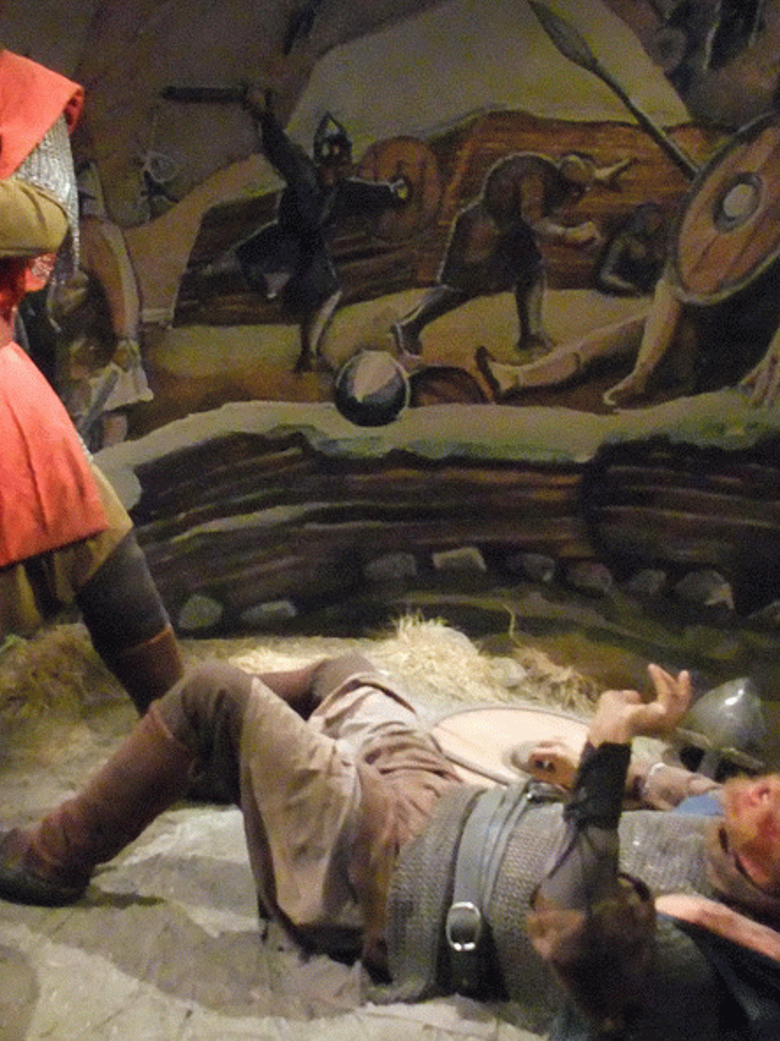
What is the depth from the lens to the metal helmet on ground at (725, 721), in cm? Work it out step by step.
Edge pixels: (717, 686), (717, 777)
Real size across the view ≈ 27.4 cm
Size in the image = 777 − 686 = 91 px
Focal length ≈ 1110 px
Depth = focal length × real size ÷ size in the image = 1110 × 27.4 ÷ 91 = 334.2 cm
